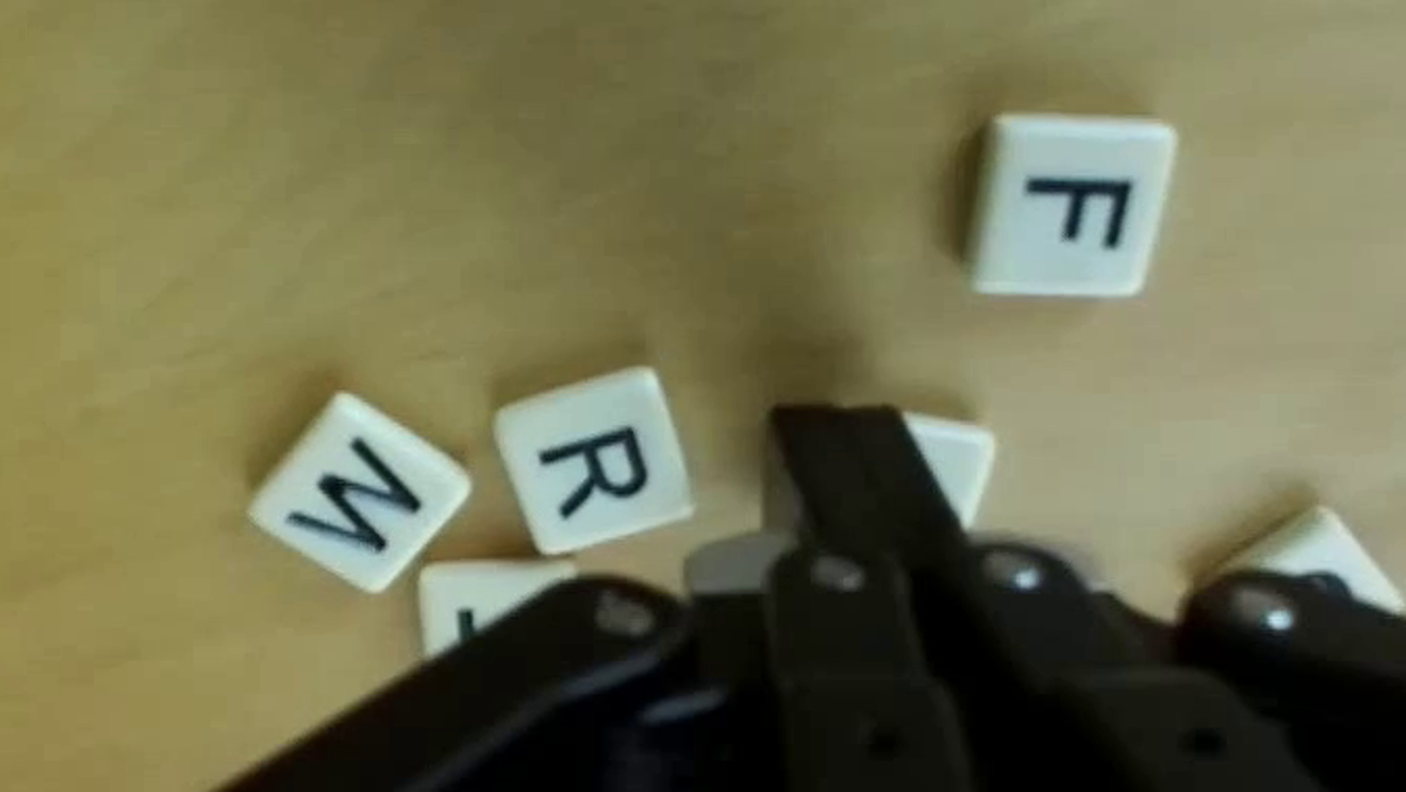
The M-or-W tile appears at a camera distance of 0.167 m.
The width of the M-or-W tile is 0.019 m.
